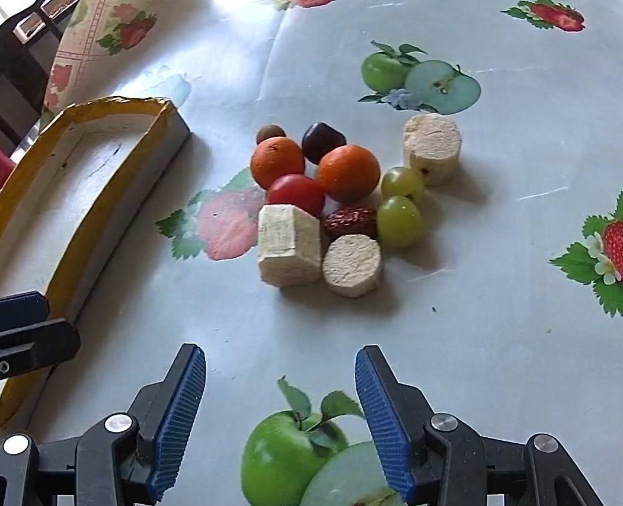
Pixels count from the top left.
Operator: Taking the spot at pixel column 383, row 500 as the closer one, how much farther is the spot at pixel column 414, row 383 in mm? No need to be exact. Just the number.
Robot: 26
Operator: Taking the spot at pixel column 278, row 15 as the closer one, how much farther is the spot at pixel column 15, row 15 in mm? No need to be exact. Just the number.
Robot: 403
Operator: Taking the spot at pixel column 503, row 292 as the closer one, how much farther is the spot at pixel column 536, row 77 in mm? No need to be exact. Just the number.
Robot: 61
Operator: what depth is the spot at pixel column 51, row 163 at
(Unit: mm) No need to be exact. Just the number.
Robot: 330
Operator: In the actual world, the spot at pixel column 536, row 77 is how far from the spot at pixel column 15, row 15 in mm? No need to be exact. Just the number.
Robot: 1419
